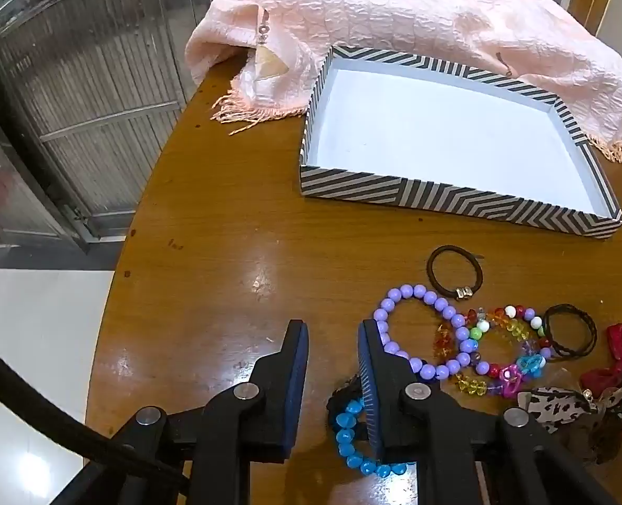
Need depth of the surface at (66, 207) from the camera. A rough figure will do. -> Roughly 1069 mm from the viewpoint.
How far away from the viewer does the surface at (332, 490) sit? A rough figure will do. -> About 156 mm.
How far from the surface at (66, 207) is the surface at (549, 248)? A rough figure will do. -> 1516 mm
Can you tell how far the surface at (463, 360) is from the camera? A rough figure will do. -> The surface at (463, 360) sits about 178 mm away.
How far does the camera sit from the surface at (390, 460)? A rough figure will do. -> It's 66 mm away.
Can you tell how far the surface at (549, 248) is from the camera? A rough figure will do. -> 236 mm.
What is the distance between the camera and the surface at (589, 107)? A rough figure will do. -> Close to 317 mm.
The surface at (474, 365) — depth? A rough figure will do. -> The surface at (474, 365) sits about 189 mm away.
